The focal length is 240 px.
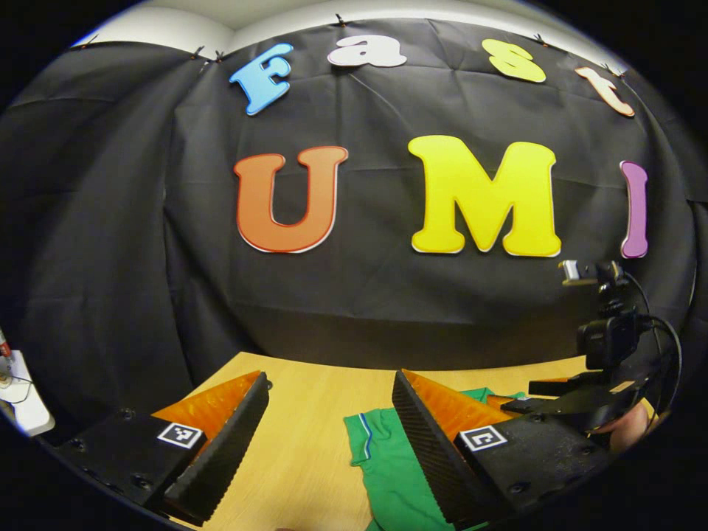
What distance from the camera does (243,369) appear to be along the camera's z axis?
18.42 inches

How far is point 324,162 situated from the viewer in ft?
1.355

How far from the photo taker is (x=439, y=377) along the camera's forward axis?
0.481 meters

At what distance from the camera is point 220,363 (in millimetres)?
534
